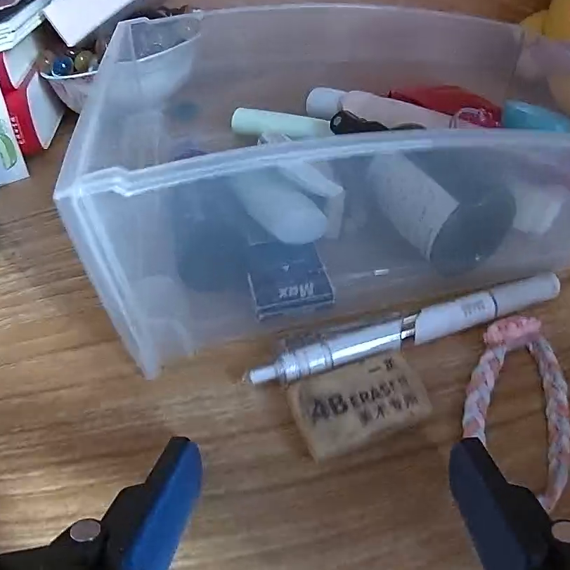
the eraser at <343, 407> ↔ the pen at <440, 319> distance: 2 in
camera-to-pen at <440, 319> distance: 6 in
